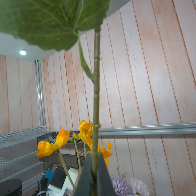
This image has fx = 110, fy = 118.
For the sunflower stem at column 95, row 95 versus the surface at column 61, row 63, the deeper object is the surface at column 61, row 63.
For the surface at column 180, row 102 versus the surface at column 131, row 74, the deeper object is the surface at column 131, row 74.
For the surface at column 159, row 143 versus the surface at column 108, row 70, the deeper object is the surface at column 108, row 70.
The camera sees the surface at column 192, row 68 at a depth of forty-one centimetres.
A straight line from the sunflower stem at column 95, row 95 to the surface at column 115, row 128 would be forty-seven centimetres long.
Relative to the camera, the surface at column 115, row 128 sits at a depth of fifty-one centimetres.
